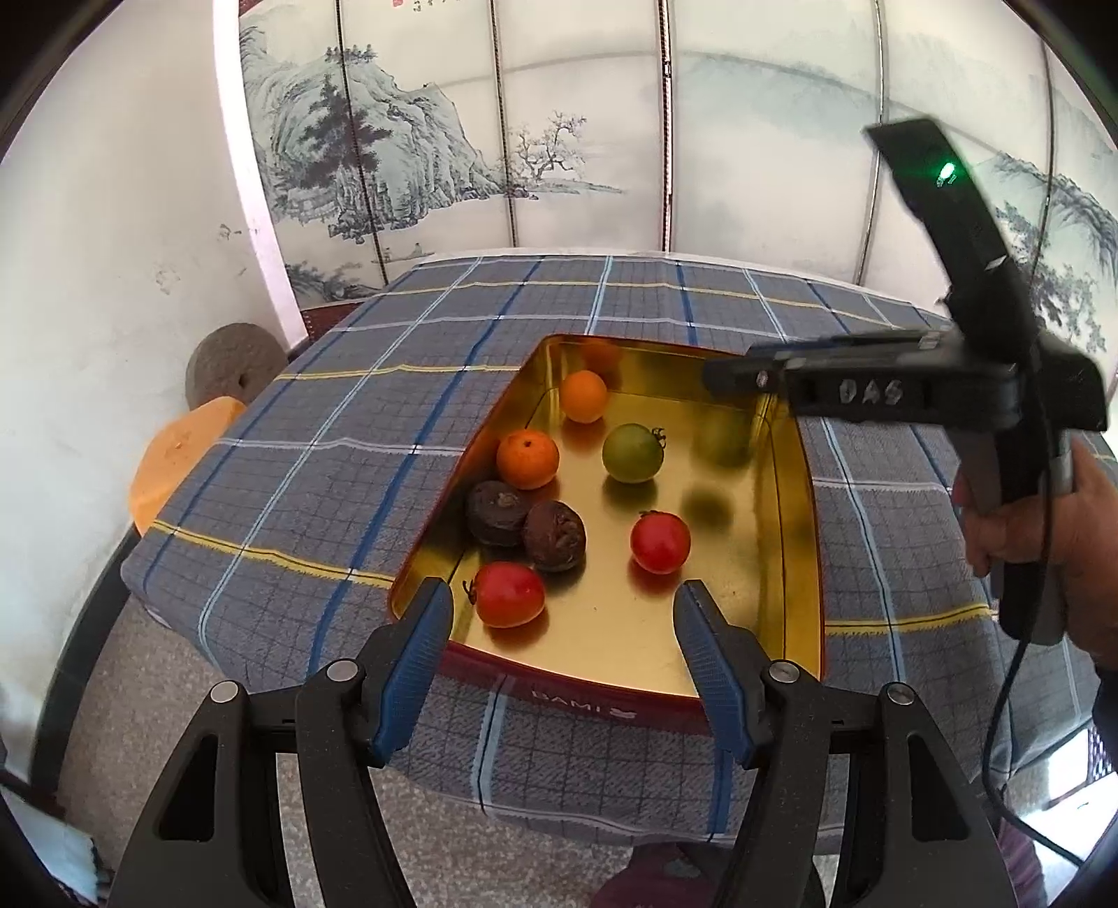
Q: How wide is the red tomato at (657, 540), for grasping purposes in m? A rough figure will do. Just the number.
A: 0.03
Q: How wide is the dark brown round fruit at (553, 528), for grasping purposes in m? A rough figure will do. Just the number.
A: 0.03
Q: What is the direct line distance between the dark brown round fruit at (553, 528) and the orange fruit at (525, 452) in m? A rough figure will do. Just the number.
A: 0.06
